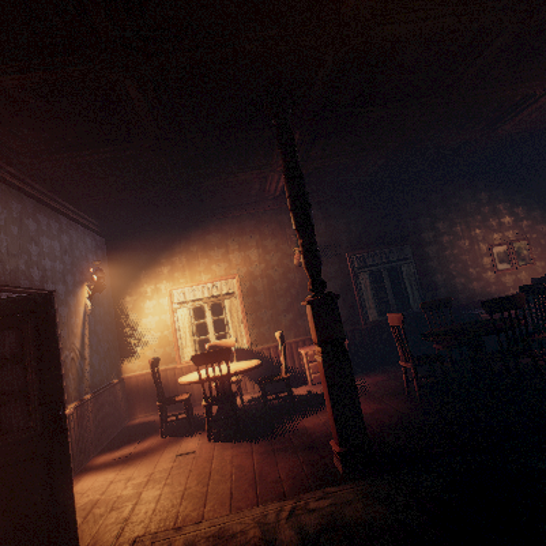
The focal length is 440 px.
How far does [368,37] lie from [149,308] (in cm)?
713

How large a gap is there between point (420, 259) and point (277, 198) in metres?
3.53

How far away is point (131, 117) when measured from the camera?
460cm

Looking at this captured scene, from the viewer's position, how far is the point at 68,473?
406 cm

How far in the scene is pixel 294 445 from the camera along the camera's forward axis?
5.46 meters

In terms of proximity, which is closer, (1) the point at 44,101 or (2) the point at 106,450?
(1) the point at 44,101

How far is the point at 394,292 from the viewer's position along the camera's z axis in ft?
37.4

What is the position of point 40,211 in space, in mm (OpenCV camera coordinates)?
(-3362, -902, 6230)

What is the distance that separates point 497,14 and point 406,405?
15.9 ft

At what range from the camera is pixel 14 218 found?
5425 mm

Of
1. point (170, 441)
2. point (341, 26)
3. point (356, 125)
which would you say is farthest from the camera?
point (170, 441)

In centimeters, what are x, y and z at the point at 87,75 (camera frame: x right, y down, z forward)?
(-164, -175, 368)

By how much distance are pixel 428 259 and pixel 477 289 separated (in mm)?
1284

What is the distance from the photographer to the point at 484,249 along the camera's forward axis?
10.1 meters

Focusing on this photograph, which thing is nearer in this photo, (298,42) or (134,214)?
(298,42)

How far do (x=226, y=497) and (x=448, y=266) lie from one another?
746cm

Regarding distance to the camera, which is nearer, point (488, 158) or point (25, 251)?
point (25, 251)

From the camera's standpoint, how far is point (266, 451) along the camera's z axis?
5503mm

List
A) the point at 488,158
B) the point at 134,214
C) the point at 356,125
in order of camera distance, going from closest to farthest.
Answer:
the point at 356,125, the point at 134,214, the point at 488,158

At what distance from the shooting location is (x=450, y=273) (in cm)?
994

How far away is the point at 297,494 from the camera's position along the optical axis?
4.14 meters

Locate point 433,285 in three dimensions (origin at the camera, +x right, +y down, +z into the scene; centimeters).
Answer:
(361, 24, 989)

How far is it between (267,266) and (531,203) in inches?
256
